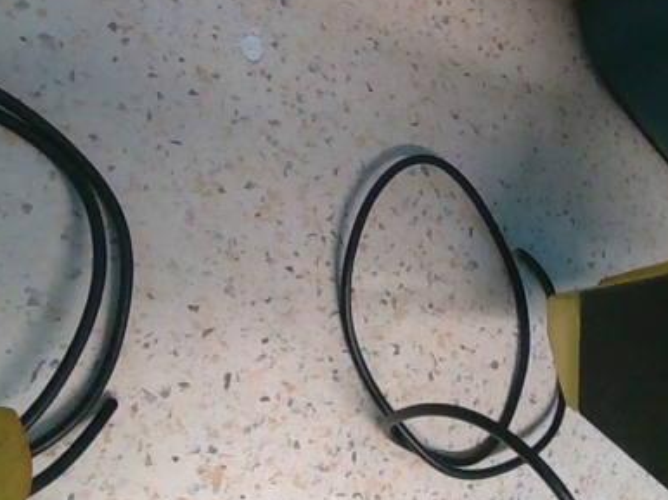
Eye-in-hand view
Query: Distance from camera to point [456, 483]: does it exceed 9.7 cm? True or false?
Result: true
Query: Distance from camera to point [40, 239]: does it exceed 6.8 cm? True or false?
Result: true
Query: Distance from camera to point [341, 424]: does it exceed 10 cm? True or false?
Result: true
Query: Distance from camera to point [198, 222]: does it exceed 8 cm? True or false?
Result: true
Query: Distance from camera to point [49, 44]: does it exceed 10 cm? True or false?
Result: true
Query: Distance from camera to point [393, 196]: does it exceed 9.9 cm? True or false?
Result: true
